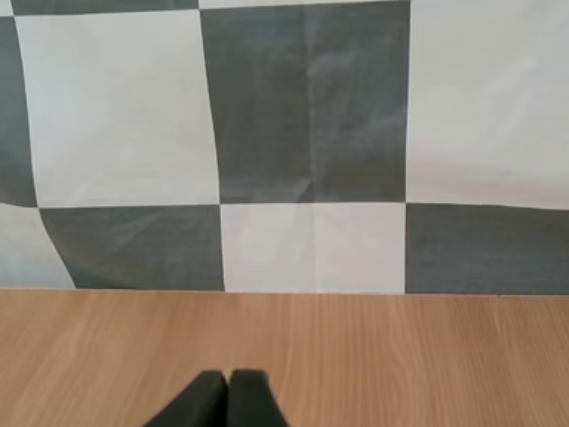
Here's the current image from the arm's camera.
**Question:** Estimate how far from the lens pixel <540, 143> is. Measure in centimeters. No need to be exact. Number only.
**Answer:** 42

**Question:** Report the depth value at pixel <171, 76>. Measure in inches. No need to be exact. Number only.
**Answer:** 18

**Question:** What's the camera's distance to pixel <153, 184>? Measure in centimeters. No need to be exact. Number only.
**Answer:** 49

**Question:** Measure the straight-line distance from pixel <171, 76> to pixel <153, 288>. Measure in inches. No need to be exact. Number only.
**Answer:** 7

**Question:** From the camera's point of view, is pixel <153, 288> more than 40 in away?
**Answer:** no

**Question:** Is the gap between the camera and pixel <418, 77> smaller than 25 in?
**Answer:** yes

